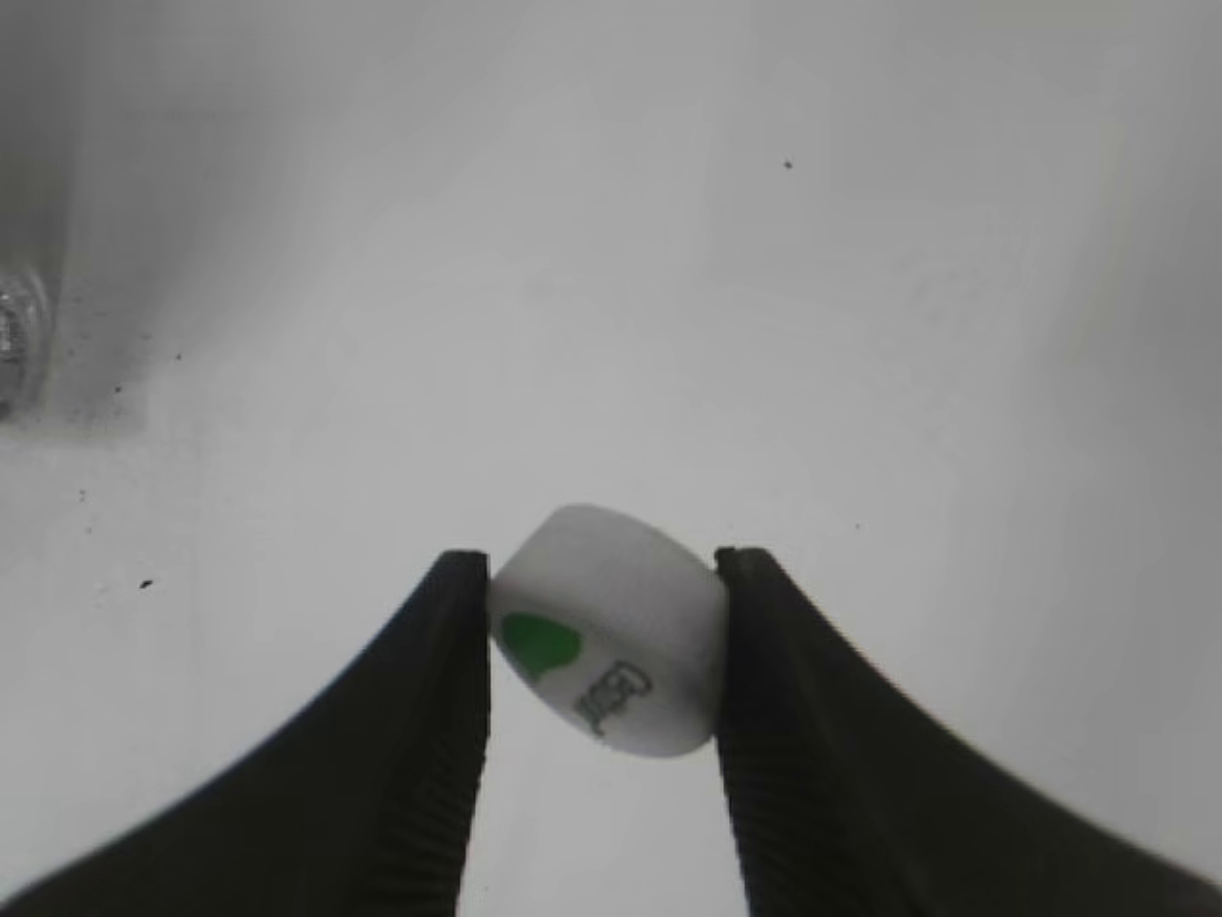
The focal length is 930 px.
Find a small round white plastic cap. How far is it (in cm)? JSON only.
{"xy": [608, 616], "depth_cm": 10.5}
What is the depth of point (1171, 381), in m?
0.204
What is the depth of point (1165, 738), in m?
0.218
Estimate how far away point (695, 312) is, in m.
0.222
